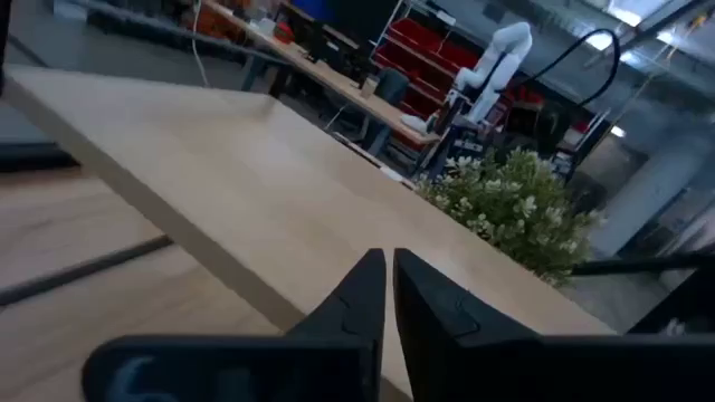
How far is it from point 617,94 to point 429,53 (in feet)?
8.26

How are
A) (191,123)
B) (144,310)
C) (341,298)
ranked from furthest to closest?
(144,310)
(191,123)
(341,298)

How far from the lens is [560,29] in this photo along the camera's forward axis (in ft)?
15.28

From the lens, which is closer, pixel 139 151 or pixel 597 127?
pixel 139 151

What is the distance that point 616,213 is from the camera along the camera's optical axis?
4.88 meters

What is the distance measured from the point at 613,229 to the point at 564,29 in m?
2.75

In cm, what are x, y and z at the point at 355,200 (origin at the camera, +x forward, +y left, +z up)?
(22.4, 0.3, 0.2)

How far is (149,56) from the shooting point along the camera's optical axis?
11.227 ft

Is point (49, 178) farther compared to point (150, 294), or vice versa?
point (49, 178)

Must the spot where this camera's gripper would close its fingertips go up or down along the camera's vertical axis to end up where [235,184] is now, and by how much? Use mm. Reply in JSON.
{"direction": "up", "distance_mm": 28}

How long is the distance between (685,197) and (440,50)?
3689 millimetres

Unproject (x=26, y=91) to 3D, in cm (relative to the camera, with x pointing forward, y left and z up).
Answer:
(14.4, 13.4, 4.6)

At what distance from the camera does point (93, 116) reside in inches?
6.02

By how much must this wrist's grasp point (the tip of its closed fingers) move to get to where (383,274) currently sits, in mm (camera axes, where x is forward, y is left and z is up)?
(-24, 5, 3)

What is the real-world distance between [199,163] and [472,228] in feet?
0.77

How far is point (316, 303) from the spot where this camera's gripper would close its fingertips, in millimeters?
34

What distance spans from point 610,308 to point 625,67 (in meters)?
3.15

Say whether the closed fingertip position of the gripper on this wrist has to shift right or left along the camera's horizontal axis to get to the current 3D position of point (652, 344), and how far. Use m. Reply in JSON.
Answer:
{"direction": "right", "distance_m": 0.018}

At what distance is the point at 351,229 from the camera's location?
0.19 m

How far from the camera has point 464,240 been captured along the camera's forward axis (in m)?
0.26

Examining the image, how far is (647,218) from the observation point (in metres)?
4.77

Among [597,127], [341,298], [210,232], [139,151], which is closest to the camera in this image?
[341,298]

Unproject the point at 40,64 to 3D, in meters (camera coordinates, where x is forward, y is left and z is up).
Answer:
(2.301, 2.051, 0.900)

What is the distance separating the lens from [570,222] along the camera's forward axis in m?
0.33

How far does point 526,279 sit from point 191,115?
247 mm

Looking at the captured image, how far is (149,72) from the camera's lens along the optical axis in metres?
3.09

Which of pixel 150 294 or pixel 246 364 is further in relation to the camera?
pixel 150 294
